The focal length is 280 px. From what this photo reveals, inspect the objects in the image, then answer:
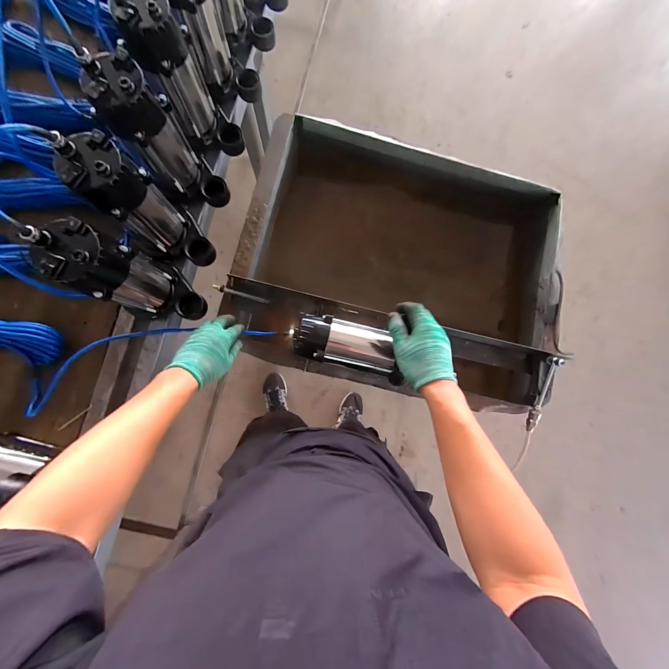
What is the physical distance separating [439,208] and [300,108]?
1152 millimetres

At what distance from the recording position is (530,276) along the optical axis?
0.766 m

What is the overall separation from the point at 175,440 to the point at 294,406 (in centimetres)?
56.4

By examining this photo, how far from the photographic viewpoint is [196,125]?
59.4 centimetres

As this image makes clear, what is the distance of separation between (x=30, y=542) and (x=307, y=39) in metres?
2.336

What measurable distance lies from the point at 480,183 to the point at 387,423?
1110 millimetres

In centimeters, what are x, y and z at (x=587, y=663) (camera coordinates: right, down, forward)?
(20.3, 26.3, 22.6)

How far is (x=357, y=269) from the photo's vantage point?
33.04 inches

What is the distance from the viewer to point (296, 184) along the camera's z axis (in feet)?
2.605

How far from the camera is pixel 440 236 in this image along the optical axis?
74.2 centimetres

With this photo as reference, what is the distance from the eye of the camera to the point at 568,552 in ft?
5.494

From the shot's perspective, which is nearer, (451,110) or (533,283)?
(533,283)

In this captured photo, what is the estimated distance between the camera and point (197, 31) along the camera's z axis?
551mm

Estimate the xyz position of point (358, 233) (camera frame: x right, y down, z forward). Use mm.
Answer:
(69, -295, 821)

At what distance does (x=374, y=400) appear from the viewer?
1.429m

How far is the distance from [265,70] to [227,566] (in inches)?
89.91

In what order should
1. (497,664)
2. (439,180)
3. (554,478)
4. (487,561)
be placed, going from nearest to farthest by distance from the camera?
(497,664) < (487,561) < (439,180) < (554,478)

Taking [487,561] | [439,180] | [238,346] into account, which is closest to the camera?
[487,561]

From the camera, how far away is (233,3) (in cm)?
61.6

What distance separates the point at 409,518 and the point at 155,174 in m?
0.710

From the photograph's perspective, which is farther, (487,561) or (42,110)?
(42,110)

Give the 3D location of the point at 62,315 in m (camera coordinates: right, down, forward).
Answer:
(-0.560, -0.040, 0.580)
